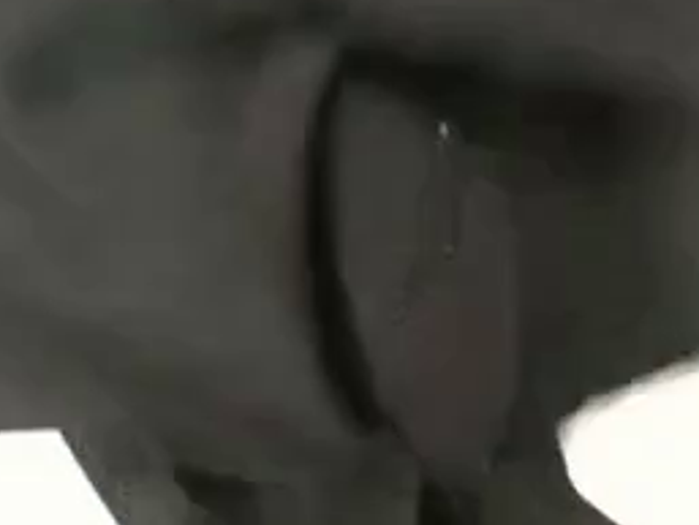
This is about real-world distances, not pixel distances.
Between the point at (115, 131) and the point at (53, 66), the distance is 0.017m.
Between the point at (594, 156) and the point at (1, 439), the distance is 0.139m.
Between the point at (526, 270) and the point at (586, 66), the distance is 0.038m.
